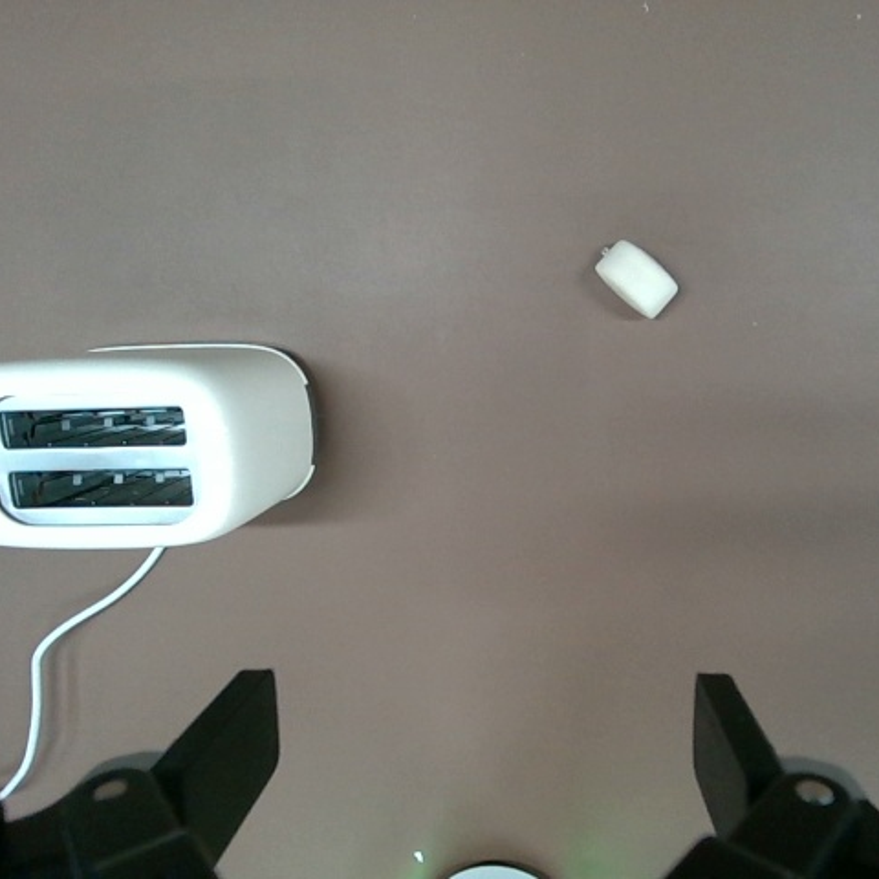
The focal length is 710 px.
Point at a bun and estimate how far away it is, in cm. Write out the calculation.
Location: (636, 279)
Endpoints: (605, 247), (666, 308)
Size in the image = √((666 - 605)² + (308 - 247)²) = 86 px
Real size ≈ 6.9 cm
Depth = focal length × real size / size in the image = 710 × 6.9 / 86 = 57.0 cm
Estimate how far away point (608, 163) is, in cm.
57.1
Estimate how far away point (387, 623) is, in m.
0.649
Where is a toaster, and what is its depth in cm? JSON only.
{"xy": [121, 447], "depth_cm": 47.5}
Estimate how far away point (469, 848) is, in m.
0.687
